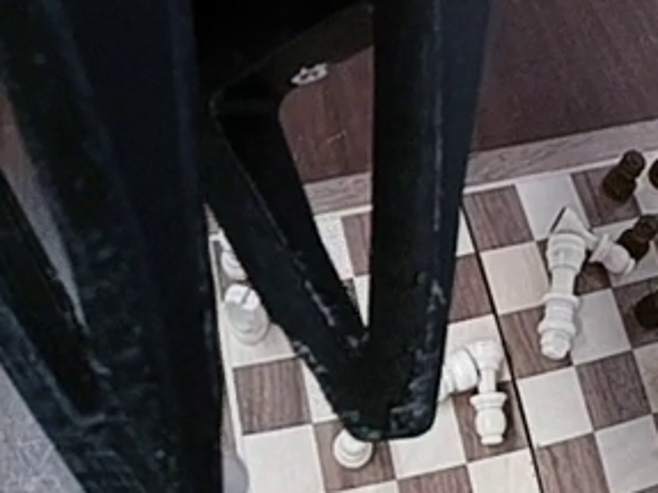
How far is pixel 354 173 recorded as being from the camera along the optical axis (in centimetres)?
40.0

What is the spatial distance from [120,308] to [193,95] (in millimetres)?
21

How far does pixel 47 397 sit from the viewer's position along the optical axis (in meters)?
0.085

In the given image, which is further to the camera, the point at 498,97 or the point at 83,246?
the point at 498,97

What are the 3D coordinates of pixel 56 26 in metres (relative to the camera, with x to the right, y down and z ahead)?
(-0.022, -0.018, 0.058)

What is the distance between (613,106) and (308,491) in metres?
0.269

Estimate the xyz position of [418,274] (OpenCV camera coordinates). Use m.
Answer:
(0.011, 0.004, 0.100)

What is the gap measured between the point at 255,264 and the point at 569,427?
24.1 centimetres

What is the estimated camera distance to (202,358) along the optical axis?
74 millimetres

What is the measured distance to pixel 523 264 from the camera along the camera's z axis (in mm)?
352

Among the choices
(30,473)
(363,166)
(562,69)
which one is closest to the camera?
(30,473)

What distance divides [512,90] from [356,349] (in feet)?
1.124

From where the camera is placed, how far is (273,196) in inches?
4.92

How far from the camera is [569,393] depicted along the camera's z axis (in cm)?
32.6

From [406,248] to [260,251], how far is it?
30 mm

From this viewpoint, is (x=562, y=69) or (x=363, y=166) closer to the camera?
(x=363, y=166)

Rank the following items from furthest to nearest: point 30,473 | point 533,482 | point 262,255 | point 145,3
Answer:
point 30,473
point 533,482
point 262,255
point 145,3

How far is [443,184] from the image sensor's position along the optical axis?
0.099 m

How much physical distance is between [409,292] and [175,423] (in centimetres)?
3.8

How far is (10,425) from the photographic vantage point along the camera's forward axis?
0.340 metres

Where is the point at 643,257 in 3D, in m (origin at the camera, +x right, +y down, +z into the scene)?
(0.150, 0.007, 0.353)

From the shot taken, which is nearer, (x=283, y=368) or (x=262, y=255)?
(x=262, y=255)

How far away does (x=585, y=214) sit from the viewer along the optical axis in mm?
363
